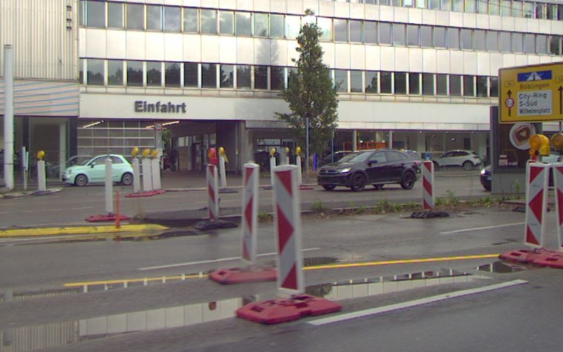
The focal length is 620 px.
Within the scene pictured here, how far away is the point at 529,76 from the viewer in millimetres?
17681

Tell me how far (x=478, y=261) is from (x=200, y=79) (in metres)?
42.3

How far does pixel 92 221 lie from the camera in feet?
36.7

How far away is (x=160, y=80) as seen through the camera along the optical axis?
128 feet

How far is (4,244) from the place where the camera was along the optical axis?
10.4 meters

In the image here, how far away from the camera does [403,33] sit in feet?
155

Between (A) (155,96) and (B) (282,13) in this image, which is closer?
(A) (155,96)

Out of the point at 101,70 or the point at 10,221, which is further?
the point at 101,70

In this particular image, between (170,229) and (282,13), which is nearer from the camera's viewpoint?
(170,229)

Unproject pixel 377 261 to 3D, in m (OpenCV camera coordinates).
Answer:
(1.17, 1.00, 8.00)

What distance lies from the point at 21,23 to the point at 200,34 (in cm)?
1293

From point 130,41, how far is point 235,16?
7.76 metres

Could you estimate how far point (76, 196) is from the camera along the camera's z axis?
17605 millimetres

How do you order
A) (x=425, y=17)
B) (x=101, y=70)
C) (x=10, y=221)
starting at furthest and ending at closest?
(x=425, y=17) → (x=101, y=70) → (x=10, y=221)

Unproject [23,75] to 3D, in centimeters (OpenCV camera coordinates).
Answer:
(-1307, -488, 2991)

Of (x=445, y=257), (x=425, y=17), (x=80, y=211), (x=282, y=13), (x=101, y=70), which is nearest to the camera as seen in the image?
(x=445, y=257)

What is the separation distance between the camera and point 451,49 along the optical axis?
48.9m

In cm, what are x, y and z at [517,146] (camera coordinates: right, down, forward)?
(638, -81, 1795)

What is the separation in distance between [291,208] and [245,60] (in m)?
38.0

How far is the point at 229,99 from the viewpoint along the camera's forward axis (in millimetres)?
40997

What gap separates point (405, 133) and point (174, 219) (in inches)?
1696

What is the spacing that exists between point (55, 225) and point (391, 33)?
135 ft

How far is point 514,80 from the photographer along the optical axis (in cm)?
1801
